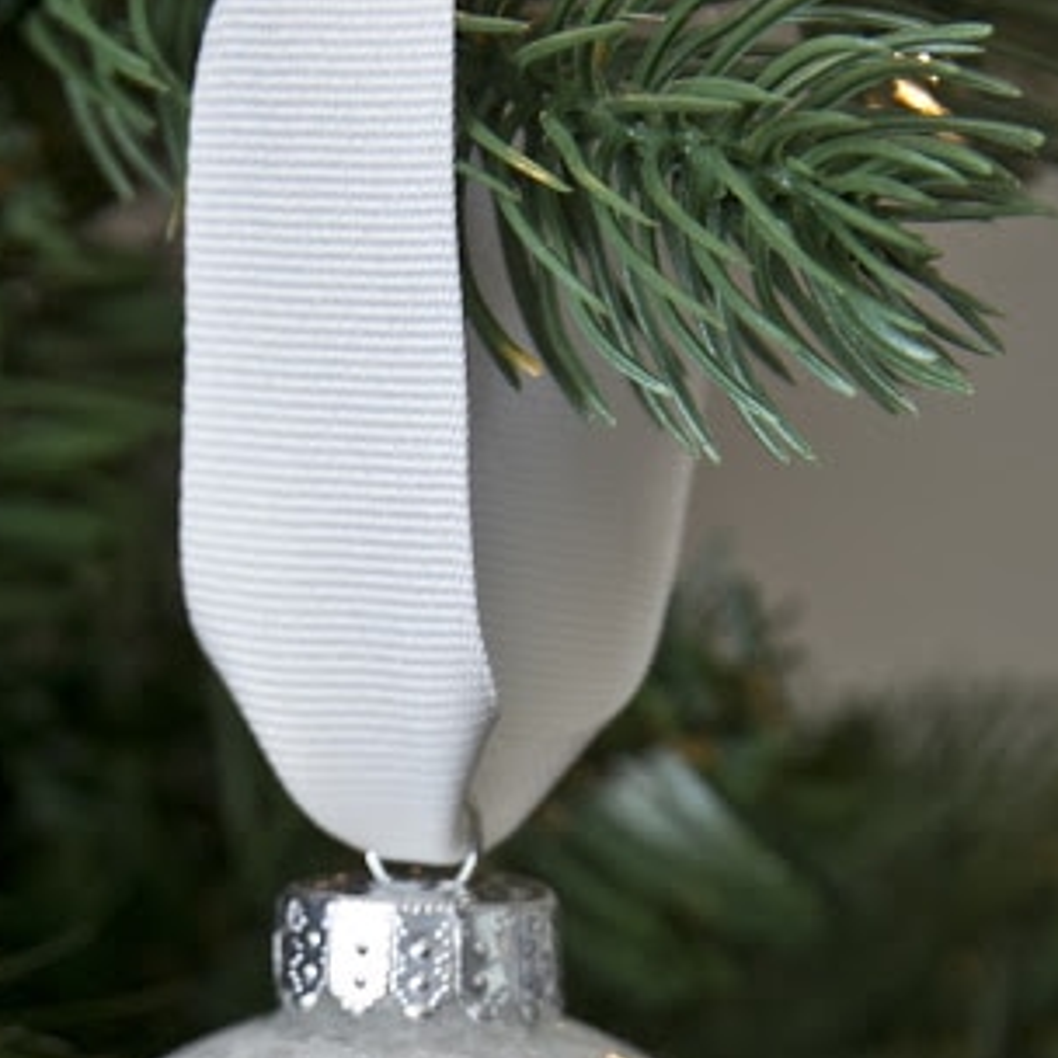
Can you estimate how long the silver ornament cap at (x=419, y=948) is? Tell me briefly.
2.4 cm or so.

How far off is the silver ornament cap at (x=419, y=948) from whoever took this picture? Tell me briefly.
Close to 33.2 cm.

